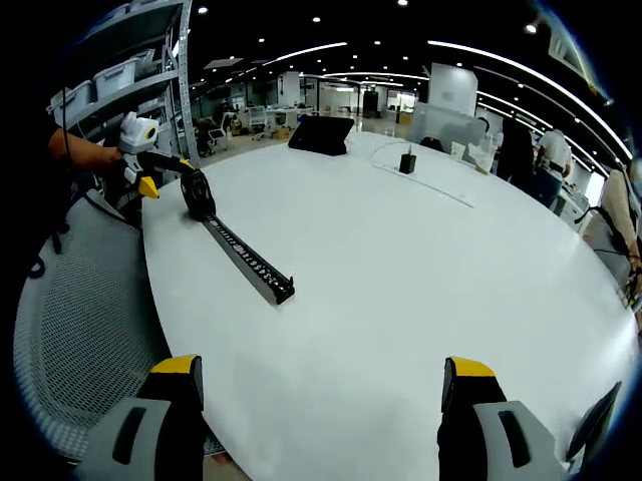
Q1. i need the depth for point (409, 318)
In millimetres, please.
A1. I'd say 197mm.

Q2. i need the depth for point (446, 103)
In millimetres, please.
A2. I'd say 3158mm.

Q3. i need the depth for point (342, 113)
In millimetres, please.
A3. I'd say 4891mm.

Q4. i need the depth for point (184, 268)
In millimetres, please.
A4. I'd say 243mm.

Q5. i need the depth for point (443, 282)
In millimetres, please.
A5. I'd say 232mm.

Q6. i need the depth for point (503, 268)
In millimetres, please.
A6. I'd say 251mm.

